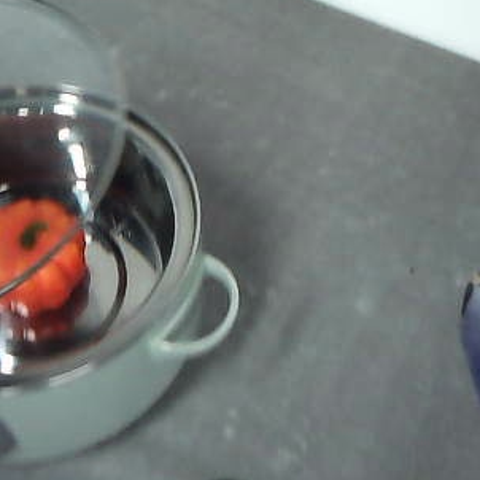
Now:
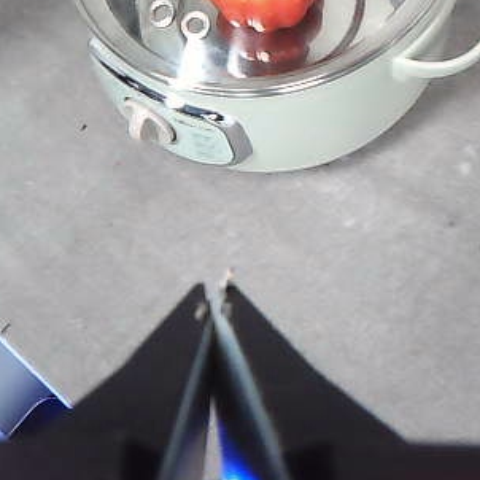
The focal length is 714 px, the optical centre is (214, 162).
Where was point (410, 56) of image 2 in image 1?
[166, 338]
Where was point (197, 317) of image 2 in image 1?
on the gripper
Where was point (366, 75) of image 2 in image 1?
[126, 361]
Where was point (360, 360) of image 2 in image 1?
out of view
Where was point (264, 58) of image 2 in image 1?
[31, 336]
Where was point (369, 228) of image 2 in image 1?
out of view
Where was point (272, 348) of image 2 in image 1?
on the gripper
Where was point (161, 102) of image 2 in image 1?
out of view
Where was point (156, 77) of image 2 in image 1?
out of view
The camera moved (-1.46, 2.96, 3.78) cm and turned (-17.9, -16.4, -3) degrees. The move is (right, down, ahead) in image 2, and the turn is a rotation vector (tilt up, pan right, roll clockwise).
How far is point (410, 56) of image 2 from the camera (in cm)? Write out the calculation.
Same point in image 1: (166, 338)
Lens distortion: small
Corrected for the turn = (166, 338) rotated by (17.9, 16.4, 3) degrees = (370, 114)
Shift in y = 114 - 56 = 58 px
Pixels from centre = 114 - 162 = -48 px
Depth = (focal length × move down - pixels from centre × move ahead) / shift = (714 × 2.96 - (-48) × 3.78) / 58 = (2113.44 - (-181.44)) / 58 = 2294.88 / 58 = 39.6 cm
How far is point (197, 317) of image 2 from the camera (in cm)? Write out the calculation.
Same point in image 1: it moves with the camera, so can't triangulate
Estimated depth ≈ 11.2 cm
